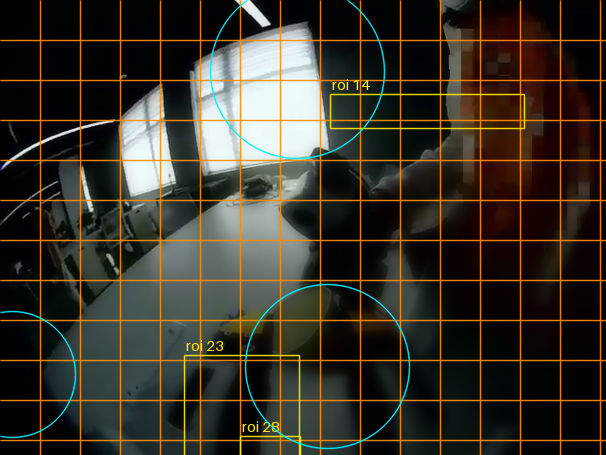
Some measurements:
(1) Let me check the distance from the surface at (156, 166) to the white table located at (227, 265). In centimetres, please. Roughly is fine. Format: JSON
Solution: {"result_cm": 332}
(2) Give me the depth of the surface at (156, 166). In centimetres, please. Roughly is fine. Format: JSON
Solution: {"result_cm": 264}
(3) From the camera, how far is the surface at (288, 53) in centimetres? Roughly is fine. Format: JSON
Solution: {"result_cm": 170}
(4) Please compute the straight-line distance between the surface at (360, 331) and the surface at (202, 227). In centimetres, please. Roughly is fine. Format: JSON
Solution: {"result_cm": 114}
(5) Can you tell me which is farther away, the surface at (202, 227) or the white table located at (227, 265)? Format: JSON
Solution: {"result": "surface at (202, 227)"}
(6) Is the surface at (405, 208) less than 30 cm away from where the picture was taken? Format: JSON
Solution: {"result": true}
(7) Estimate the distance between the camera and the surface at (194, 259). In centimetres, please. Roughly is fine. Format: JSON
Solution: {"result_cm": 70}
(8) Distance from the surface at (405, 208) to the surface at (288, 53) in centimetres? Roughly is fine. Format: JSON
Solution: {"result_cm": 251}
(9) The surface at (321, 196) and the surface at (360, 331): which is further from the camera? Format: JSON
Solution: {"result": "surface at (321, 196)"}
